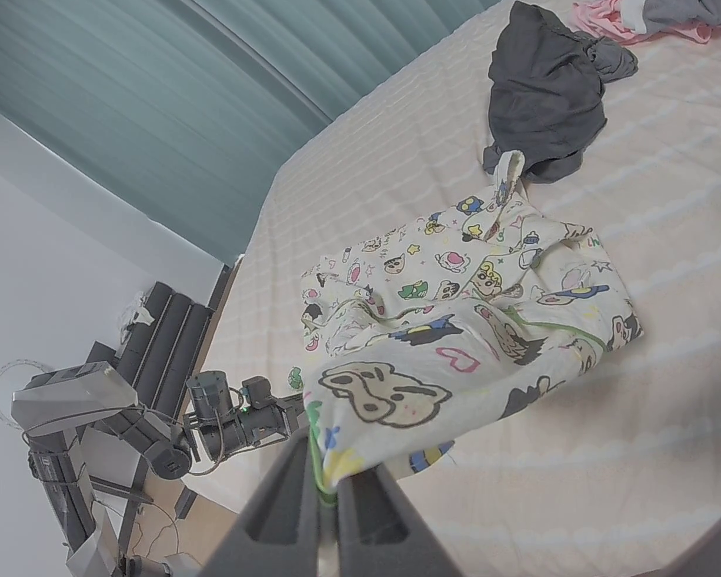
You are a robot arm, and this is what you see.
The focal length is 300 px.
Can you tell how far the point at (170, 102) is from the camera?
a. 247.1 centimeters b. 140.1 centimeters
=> b
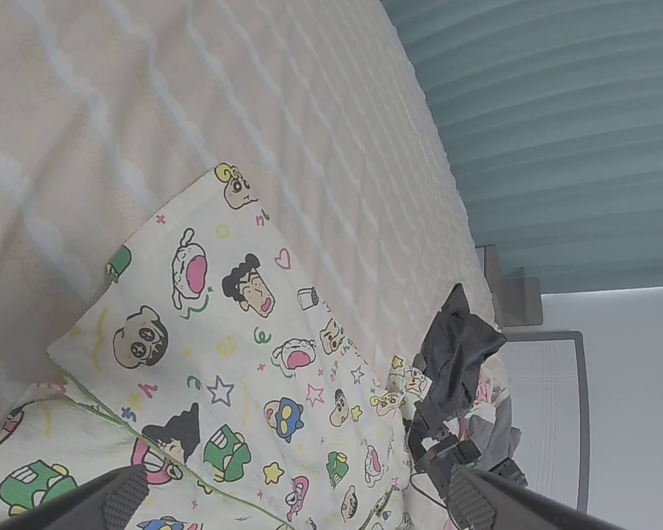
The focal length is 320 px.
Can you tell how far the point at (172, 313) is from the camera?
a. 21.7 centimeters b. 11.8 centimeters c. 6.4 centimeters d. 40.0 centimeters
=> a
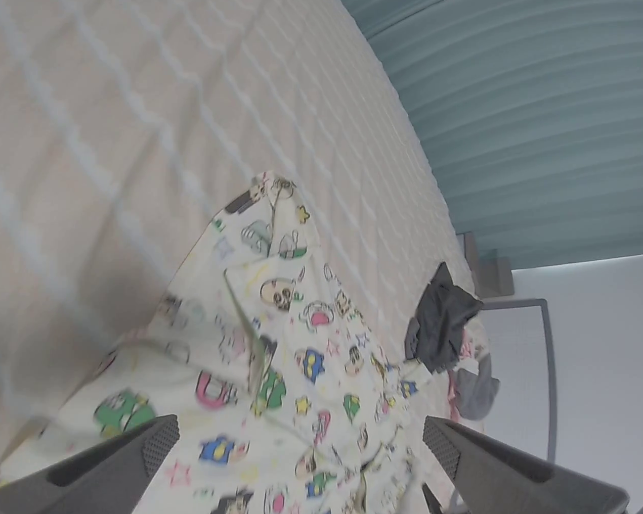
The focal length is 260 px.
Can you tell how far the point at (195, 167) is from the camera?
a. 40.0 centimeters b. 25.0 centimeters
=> b
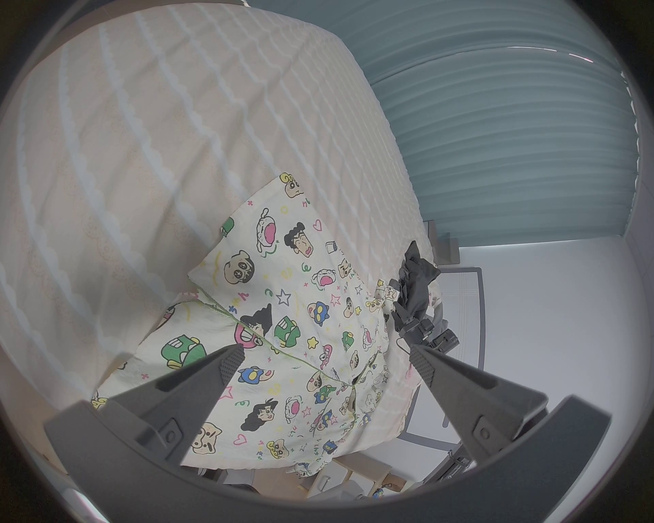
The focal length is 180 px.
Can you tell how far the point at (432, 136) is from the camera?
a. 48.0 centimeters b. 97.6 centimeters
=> b
